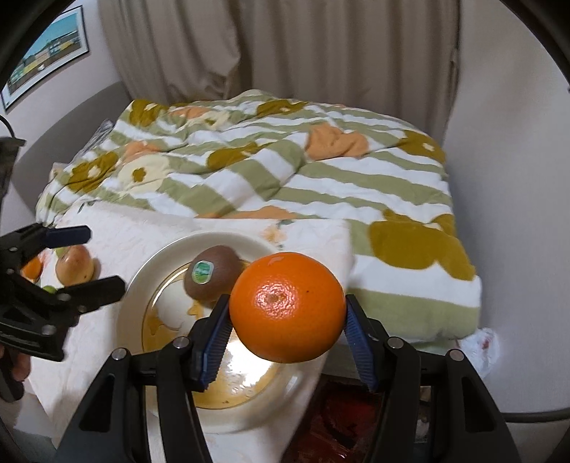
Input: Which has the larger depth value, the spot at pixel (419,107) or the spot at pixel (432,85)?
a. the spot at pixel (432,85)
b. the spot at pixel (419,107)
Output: b
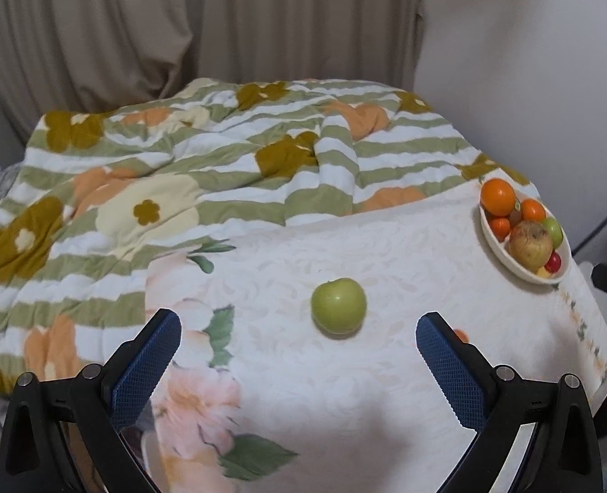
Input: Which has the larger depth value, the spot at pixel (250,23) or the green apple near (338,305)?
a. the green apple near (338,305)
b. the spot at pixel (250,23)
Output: b
